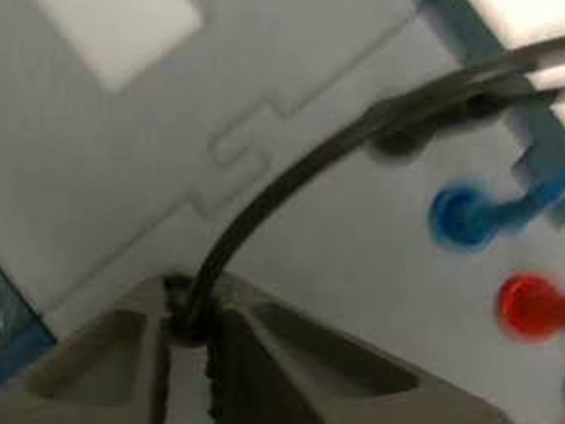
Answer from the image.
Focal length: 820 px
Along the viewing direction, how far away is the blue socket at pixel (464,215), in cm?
The depth is 17 centimeters.
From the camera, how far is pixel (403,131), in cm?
Estimated at 17 centimeters.
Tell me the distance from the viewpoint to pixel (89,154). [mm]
About 155 millimeters from the camera.
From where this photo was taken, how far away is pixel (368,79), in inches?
7 inches or so.
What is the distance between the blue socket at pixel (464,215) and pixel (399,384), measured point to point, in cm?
Close to 8 centimeters.
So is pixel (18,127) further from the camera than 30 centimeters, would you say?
no
